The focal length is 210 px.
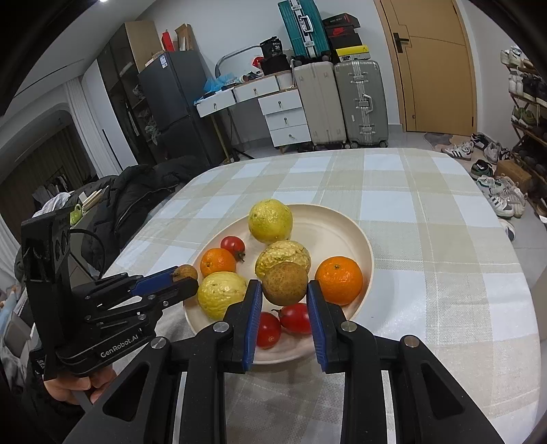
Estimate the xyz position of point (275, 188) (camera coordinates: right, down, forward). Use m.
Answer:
(-0.015, -0.086, 0.375)

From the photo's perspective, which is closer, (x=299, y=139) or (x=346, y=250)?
(x=346, y=250)

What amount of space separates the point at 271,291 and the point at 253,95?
188.4 cm

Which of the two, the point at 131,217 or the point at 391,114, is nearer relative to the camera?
the point at 131,217

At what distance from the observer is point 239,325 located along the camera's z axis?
8.1 cm

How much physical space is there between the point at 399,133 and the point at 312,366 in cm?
223.2

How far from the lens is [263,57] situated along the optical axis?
1.50 meters

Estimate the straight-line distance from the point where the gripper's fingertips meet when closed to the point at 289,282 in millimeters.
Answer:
17

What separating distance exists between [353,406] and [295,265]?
0.09 meters

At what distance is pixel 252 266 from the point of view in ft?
0.79

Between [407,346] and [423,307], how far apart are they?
120 millimetres

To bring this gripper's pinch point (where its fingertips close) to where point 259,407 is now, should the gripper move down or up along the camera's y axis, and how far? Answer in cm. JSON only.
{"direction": "down", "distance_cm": 10.0}

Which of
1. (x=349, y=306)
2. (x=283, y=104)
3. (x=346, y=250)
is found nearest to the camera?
(x=349, y=306)

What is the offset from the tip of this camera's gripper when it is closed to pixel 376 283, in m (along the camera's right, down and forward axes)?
(0.089, 0.009, 0.056)

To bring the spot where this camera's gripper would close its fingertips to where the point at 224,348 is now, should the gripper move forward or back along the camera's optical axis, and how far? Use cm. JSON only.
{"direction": "back", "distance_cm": 6.0}

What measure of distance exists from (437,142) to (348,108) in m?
0.94

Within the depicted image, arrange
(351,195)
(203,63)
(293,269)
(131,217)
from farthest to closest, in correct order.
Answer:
(203,63), (131,217), (351,195), (293,269)

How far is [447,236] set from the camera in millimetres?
195

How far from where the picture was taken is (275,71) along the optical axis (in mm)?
1391

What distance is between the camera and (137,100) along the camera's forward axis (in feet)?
6.19

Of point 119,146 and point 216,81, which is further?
point 119,146

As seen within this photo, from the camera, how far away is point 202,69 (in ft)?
6.07

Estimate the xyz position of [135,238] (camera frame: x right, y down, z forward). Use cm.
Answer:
(-34.3, 0.7, 40.1)

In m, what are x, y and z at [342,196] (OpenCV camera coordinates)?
(0.090, -0.059, 0.307)

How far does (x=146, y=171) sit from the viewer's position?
0.77 m

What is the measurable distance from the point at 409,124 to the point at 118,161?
4.11m

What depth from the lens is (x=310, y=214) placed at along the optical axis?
26.5cm
